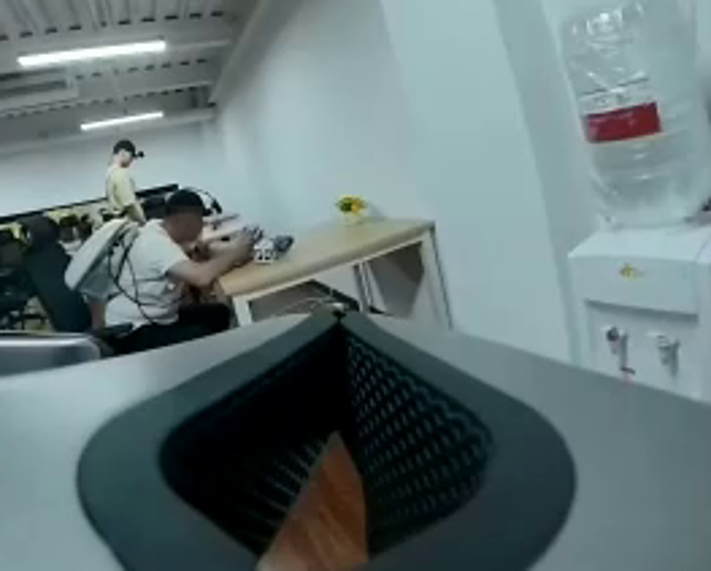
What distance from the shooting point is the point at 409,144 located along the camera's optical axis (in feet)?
6.247

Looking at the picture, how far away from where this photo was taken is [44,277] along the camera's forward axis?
175.8cm

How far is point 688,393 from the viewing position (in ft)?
2.533

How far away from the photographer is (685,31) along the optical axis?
518mm

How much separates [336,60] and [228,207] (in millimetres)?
3489

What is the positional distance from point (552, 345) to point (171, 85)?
4805mm

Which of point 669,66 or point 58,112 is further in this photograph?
point 58,112

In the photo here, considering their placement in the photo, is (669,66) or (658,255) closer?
(669,66)

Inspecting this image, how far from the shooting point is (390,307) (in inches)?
109.53

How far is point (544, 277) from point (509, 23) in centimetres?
76.0

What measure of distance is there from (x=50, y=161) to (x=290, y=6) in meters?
4.044

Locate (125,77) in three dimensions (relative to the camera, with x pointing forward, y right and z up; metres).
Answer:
(4.010, -2.807, 2.271)

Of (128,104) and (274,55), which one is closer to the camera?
(274,55)

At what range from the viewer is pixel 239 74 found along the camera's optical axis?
12.778 feet

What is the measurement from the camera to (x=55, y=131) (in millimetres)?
4174

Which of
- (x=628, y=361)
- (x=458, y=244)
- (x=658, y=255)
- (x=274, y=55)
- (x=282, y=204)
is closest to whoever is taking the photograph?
(x=658, y=255)

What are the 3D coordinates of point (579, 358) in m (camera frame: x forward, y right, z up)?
(1.240, 0.674, -0.259)

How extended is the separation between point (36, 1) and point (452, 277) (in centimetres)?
371.0

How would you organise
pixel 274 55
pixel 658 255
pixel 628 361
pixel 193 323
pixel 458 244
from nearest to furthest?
1. pixel 658 255
2. pixel 628 361
3. pixel 458 244
4. pixel 193 323
5. pixel 274 55

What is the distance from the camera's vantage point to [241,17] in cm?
321.9

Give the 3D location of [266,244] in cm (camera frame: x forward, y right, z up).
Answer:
(188.0, -40.8, 17.3)

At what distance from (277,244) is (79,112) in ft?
14.099

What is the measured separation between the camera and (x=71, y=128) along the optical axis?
4.250 m
